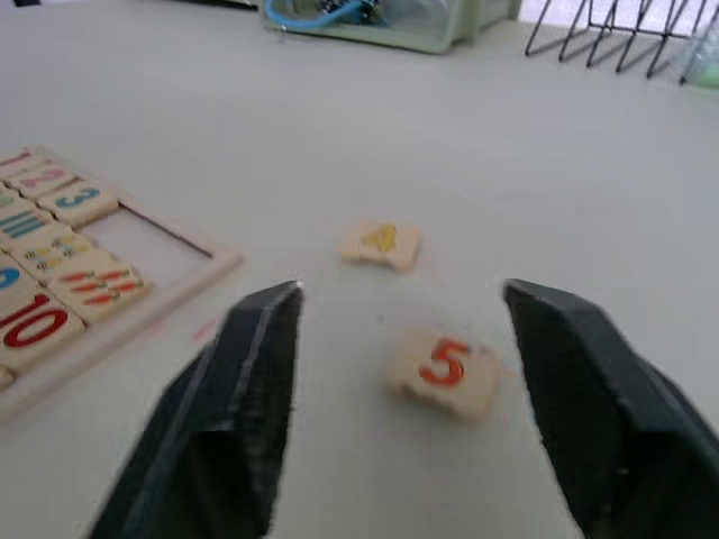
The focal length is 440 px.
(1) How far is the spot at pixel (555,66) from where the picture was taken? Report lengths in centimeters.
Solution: 44.1 cm.
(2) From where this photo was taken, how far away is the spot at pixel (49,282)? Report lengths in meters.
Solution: 0.181 m.
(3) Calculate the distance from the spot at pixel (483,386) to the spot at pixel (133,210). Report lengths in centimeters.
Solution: 19.4 cm.
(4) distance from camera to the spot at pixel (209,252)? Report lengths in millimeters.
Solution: 202 mm.
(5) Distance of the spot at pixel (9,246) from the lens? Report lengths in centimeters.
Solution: 20.2 cm.
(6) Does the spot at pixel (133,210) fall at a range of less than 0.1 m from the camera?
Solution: No.
